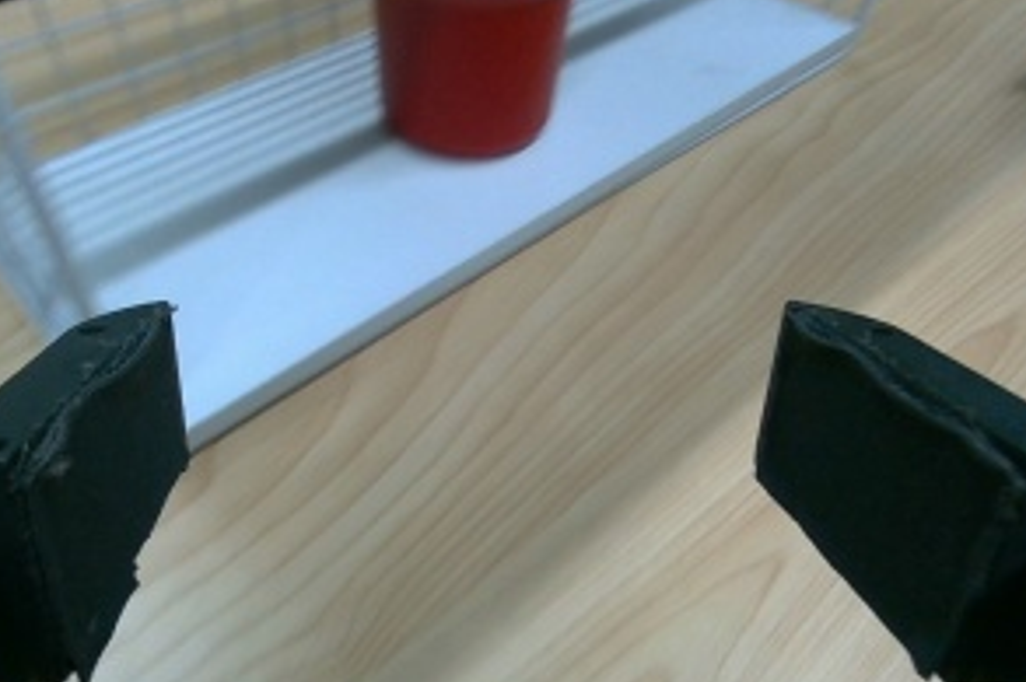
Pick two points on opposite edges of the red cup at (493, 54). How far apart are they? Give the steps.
Actual size ≈ 6.9 cm
Endpoints: (379, 54), (562, 54)
Apparent size = 562 − 379 = 183 px
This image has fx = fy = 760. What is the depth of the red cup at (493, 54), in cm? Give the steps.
Depth = focal length × actual size ÷ apparent size = 760 × 6.9 ÷ 183 = 28.7 cm
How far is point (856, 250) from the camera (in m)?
0.295
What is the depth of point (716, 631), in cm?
19.9
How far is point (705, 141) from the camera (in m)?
0.343
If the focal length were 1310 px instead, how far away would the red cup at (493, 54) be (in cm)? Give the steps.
Depth = focal length × actual size ÷ apparent size = 1310 × 6.9 ÷ 183 = 49.4 cm
